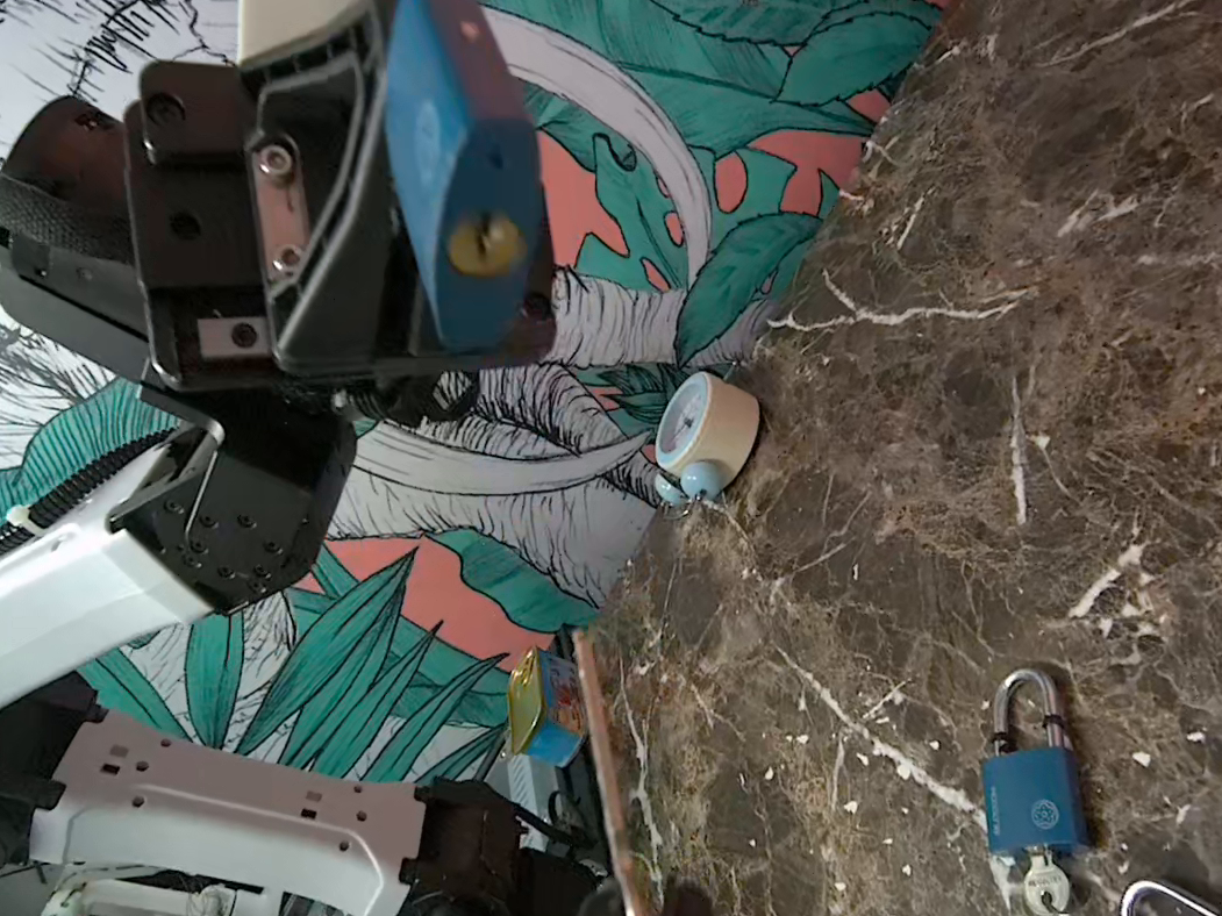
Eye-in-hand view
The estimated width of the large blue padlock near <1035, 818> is 35 millimeters.
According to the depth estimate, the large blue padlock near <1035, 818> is 300 millimeters from the camera.
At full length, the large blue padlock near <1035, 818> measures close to 72 millimeters.
